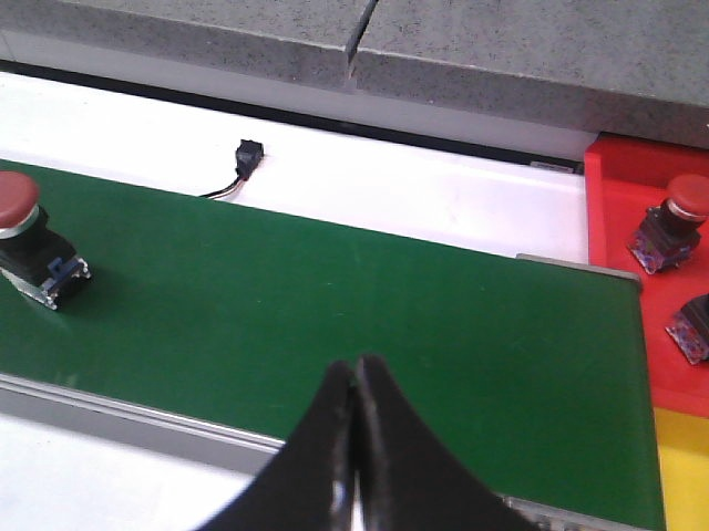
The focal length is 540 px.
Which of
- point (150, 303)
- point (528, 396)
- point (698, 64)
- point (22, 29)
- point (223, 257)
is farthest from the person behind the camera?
point (22, 29)

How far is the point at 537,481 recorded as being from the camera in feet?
0.87

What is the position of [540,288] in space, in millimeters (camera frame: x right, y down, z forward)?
(116, 22, 336)

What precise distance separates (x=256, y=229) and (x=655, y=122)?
32.5cm

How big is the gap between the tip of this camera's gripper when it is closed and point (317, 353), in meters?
0.19

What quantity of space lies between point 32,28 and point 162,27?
141 millimetres

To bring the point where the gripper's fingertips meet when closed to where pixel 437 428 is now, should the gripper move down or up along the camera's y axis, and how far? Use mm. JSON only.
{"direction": "down", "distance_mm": 58}

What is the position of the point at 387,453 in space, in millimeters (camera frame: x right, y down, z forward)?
(5, 28, 77)

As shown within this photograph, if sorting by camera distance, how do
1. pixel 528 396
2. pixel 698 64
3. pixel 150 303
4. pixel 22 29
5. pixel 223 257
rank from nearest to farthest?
1. pixel 528 396
2. pixel 150 303
3. pixel 223 257
4. pixel 698 64
5. pixel 22 29

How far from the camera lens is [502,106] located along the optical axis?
0.46 meters

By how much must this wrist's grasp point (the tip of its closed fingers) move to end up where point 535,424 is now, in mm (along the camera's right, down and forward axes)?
(92, 57, 167)

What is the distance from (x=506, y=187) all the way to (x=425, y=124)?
0.10 m

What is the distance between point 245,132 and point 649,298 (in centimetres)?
37.8

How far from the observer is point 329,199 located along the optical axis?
1.561 feet

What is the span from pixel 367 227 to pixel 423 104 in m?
0.12

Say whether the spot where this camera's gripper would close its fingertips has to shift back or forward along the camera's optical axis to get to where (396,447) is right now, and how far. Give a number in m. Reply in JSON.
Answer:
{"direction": "back", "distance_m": 0.039}

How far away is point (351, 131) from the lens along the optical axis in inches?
20.89

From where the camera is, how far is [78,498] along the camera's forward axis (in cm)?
31.7

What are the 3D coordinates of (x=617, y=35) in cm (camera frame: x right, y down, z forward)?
(23.0, -18.7, 47.5)

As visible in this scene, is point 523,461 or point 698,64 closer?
point 523,461

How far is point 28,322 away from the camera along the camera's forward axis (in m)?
0.31

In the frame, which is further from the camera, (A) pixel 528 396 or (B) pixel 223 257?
(B) pixel 223 257

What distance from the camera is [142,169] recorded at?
0.49 meters

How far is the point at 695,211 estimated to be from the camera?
37.6 cm

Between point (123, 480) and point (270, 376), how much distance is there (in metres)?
0.12

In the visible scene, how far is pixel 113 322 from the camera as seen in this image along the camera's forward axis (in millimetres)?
312

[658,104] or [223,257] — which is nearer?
[223,257]
